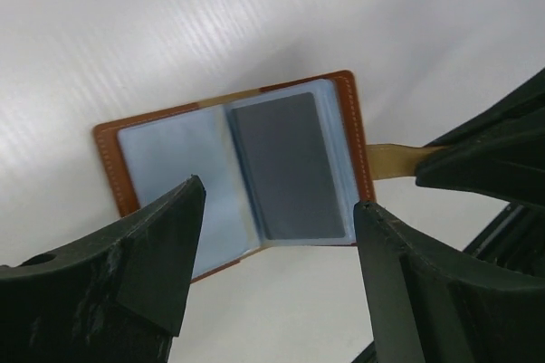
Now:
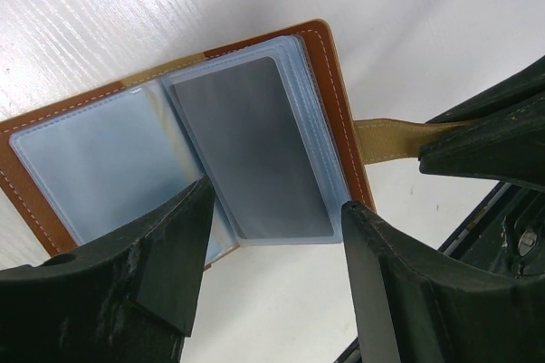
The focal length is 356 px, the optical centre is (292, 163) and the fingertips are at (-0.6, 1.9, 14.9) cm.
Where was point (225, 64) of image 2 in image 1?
[276, 96]
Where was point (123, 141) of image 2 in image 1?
[192, 146]
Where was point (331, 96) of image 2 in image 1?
[352, 124]
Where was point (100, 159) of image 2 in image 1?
[172, 158]
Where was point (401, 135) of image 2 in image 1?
[402, 156]
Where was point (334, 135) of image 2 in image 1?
[352, 154]
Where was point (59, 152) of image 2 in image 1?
[149, 146]
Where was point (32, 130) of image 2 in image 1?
[132, 129]
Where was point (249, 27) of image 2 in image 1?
[295, 72]
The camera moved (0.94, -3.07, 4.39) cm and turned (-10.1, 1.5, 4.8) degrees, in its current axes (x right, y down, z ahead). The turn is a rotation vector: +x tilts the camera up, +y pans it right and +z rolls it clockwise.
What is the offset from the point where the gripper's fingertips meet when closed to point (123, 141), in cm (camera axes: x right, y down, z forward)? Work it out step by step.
Same point in image 1: (192, 146)
Lens distortion: small
Corrected for the turn = (192, 146) rotated by (10.1, -1.5, -4.8) degrees = (176, 91)
Parallax in x = 176 - 123 = 53 px
Pixels from centre = 176 - 292 = -116 px
Depth = (focal length * move right - pixels from centre * move ahead) / parallax = (356 * 0.94 - (-116) * 4.39) / 53 = (334.64 - (-509.24)) / 53 = 843.88 / 53 = 15.9 cm
Right of the camera = (x - centre x) * depth / focal length = (123 - 292) * 15.9 / 356 = -7.5 cm
Down from the camera = (y - centre y) * depth / focal length = (141 - 163) * 15.9 / 356 = -1.0 cm
Offset = (right, down, depth) - fingertips = (-7.5, -1.0, 15.9) - (-0.6, 1.9, 14.9) = (-6.9, -2.9, 1.0) cm
If I closed now, would that point be between the fingertips? no
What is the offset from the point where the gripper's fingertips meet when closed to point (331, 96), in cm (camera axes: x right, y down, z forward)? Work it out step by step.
Same point in image 1: (352, 124)
Lens distortion: small
Corrected for the turn = (352, 124) rotated by (10.1, -1.5, -4.8) degrees = (338, 54)
Parallax in y = 54 - 96 = -42 px
Pixels from centre = 54 - 163 = -109 px
Depth = (focal length * move down - pixels from centre * move ahead) / parallax = (356 * (-3.07) - (-109) * 4.39) / (-42) = (-1092.92 - (-478.51)) / (-42) = -614.41 / (-42) = 14.6 cm
Right of the camera = (x - centre x) * depth / focal length = (331 - 292) * 14.6 / 356 = 1.6 cm
Down from the camera = (y - centre y) * depth / focal length = (96 - 163) * 14.6 / 356 = -2.7 cm
Offset = (right, down, depth) - fingertips = (1.6, -2.7, 14.6) - (-0.6, 1.9, 14.9) = (2.2, -4.6, -0.3) cm
If I closed now, would that point be between the fingertips? no
